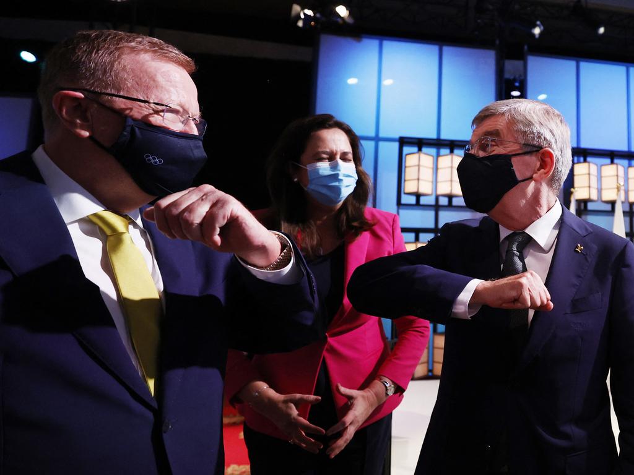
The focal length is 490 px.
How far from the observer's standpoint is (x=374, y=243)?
169 centimetres

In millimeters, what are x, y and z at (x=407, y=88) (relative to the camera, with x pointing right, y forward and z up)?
(1040, 5652, 1715)

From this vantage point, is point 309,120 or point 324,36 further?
point 324,36

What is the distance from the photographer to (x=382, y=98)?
559cm

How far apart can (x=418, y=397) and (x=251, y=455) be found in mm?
3148

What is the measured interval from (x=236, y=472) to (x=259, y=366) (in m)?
1.83

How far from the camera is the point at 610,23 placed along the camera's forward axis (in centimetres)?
684

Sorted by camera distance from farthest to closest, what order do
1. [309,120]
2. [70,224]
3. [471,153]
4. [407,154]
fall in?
[407,154]
[309,120]
[471,153]
[70,224]

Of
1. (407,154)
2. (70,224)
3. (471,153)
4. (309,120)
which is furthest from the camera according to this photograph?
(407,154)

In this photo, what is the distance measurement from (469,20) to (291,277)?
6.42 m

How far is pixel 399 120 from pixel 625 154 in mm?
2787

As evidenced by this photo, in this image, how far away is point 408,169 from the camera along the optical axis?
5.45 meters

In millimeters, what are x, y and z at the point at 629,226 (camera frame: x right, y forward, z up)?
(3726, 5867, 136)

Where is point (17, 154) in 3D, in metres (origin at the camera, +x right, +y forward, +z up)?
(-0.54, 0.89, 0.15)

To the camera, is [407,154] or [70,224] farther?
[407,154]

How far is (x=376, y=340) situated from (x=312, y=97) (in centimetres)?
419

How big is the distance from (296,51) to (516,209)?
231 inches

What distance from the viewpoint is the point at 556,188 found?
1332 mm

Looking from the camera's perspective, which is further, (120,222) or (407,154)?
(407,154)

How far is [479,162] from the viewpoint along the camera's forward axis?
1.36 meters

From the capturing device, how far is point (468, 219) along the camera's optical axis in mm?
1476

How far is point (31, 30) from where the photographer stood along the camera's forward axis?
232 inches

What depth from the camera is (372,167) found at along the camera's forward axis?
18.1ft
